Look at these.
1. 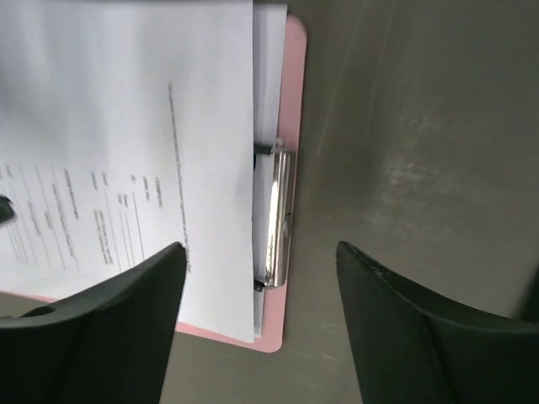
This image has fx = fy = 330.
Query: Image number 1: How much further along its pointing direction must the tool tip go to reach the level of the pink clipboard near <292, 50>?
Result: 3.8 inches
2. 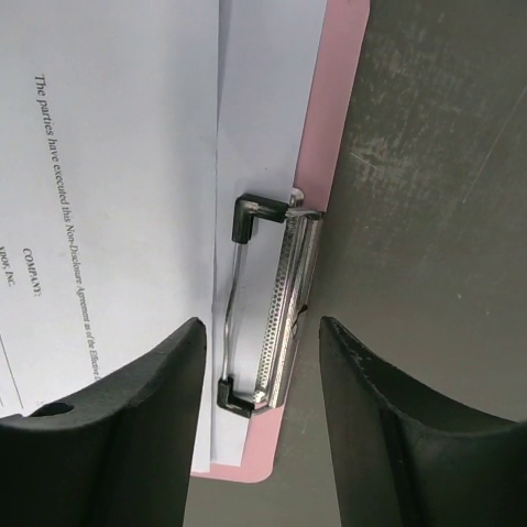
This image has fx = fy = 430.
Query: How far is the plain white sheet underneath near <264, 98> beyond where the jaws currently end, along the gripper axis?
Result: 1.4 inches
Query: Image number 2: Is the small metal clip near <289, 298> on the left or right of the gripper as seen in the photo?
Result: right
